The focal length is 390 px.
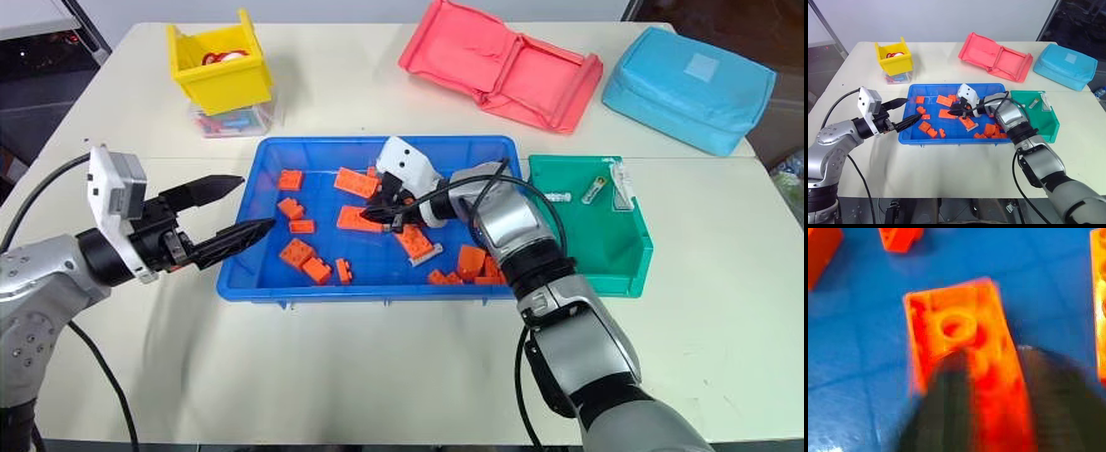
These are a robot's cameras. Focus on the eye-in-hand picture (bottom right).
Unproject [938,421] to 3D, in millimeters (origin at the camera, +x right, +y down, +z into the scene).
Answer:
(-4, 15, 74)

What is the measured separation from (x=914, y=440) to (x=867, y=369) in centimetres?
7.0

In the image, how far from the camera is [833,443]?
0.403ft

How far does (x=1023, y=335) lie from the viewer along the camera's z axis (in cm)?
14.0

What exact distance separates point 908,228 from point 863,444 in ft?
0.283

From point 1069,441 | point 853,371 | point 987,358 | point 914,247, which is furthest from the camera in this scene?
point 914,247

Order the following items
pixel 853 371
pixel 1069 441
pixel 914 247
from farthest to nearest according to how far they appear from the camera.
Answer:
pixel 914 247 > pixel 853 371 > pixel 1069 441

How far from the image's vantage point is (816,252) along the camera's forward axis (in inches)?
6.02

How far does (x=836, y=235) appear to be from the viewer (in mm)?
164

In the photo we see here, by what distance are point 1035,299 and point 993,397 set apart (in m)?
0.059

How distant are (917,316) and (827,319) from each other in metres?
0.046

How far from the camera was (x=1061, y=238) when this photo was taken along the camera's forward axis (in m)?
0.166

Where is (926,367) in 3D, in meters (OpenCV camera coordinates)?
(-0.009, 0.008, 0.111)

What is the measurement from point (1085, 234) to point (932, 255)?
6.5 centimetres

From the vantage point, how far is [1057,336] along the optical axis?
0.139m

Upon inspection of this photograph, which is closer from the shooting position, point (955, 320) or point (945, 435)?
point (945, 435)

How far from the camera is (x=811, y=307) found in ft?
0.495

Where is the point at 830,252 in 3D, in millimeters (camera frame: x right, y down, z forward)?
(-54, -37, 161)

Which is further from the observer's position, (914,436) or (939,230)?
(939,230)

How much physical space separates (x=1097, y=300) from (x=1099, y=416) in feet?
0.226

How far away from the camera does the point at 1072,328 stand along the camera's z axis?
0.460 ft

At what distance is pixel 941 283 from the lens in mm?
155
